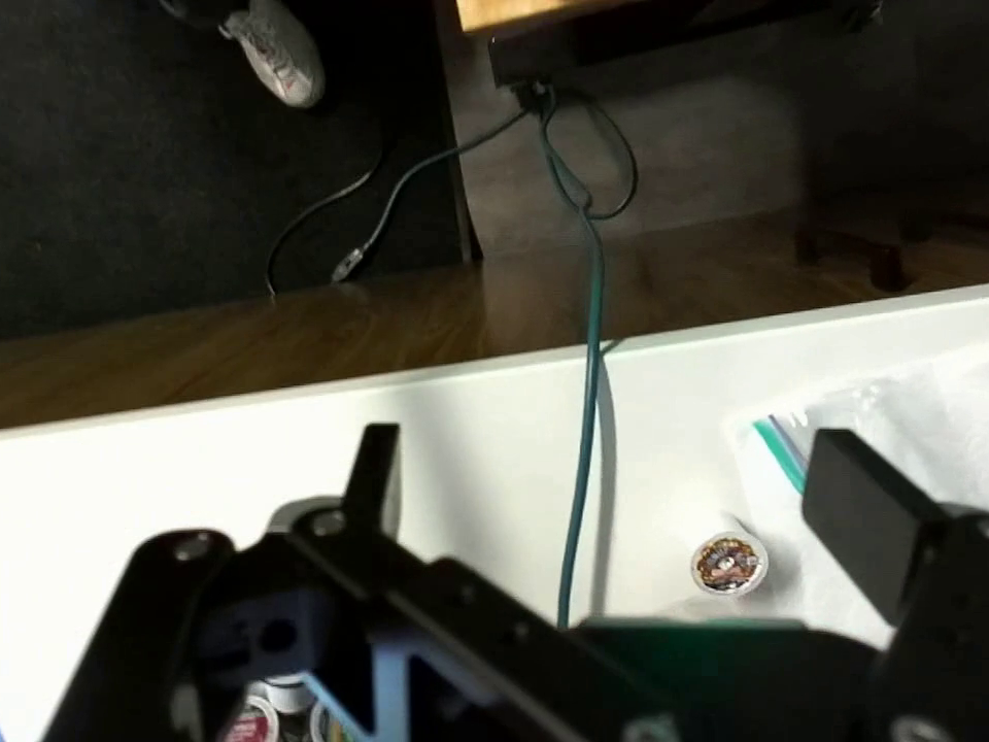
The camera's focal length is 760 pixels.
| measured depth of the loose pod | 498 millimeters |
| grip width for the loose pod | 49 millimeters |
